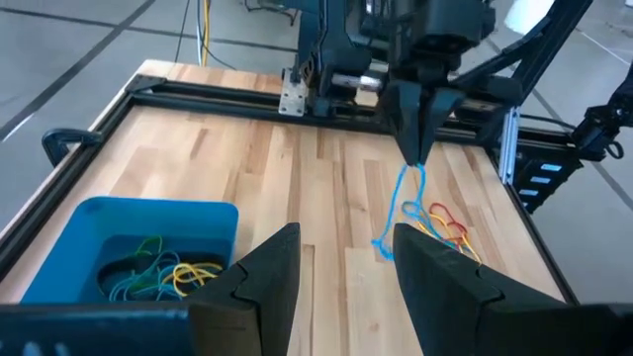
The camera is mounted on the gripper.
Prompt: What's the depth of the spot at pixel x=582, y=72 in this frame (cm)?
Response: About 306.9 centimetres from the camera.

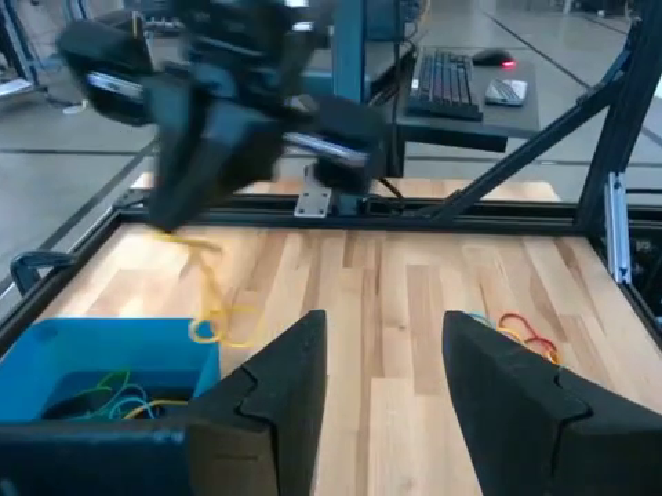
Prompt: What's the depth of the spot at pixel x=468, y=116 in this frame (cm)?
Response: About 89.6 centimetres from the camera.

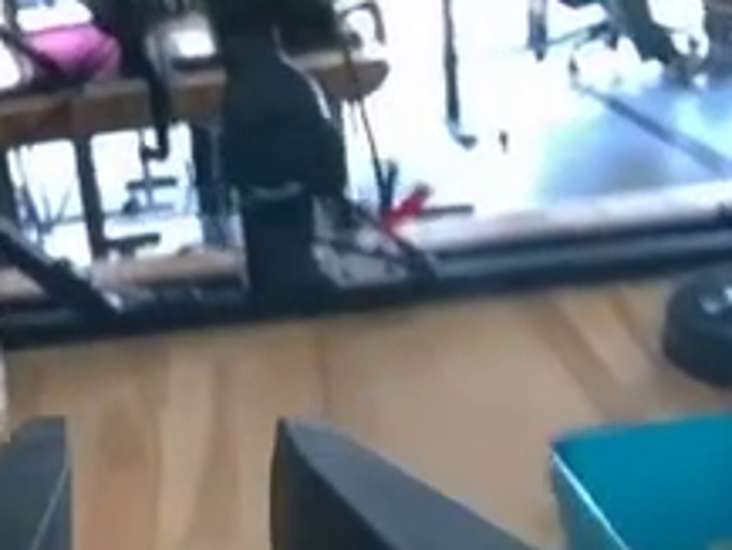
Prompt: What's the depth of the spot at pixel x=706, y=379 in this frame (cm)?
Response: About 68.4 centimetres from the camera.

